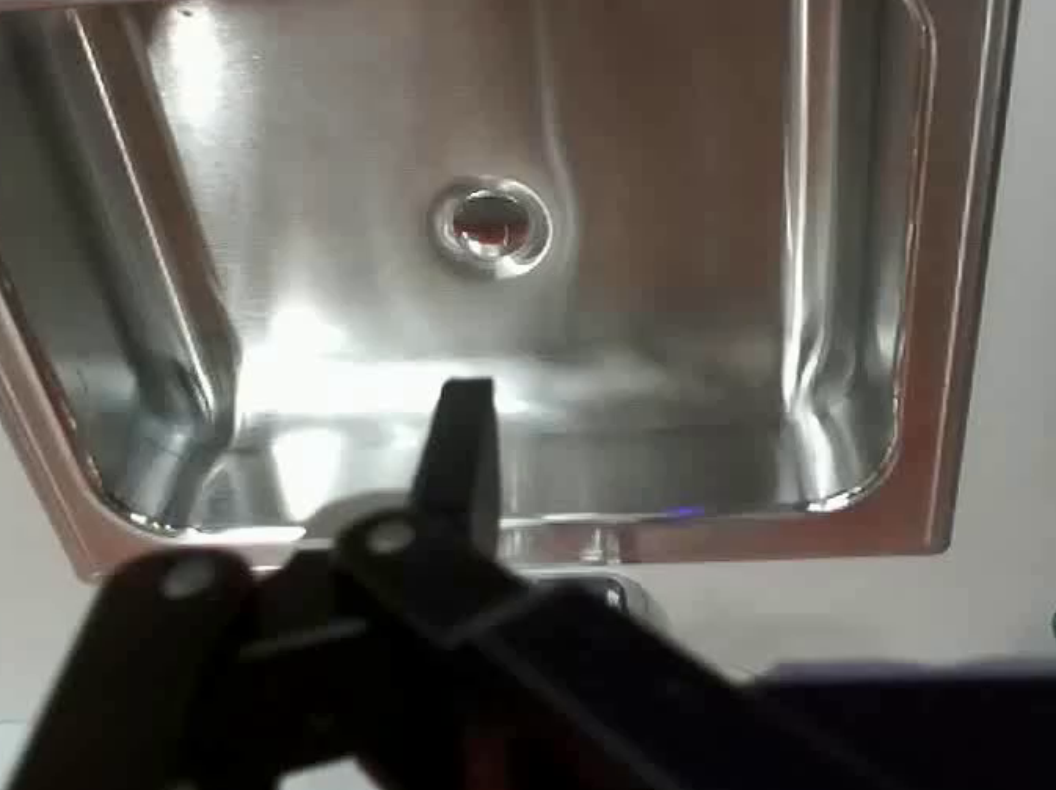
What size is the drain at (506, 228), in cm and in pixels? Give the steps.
Real size ~ 6.6 cm
Endpoints: (432, 228), (549, 228)
Apparent size = 549 - 432 = 117 px
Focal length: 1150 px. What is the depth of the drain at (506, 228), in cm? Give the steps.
Depth = focal length * real size / apparent size = 1150 * 6.6 / 117 = 64.9 cm
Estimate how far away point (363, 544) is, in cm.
11.2
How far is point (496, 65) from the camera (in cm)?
57.6
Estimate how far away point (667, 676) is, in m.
0.086
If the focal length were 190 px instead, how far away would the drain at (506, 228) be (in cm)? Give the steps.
Depth = focal length * real size / apparent size = 190 * 6.6 / 117 = 10.7 cm
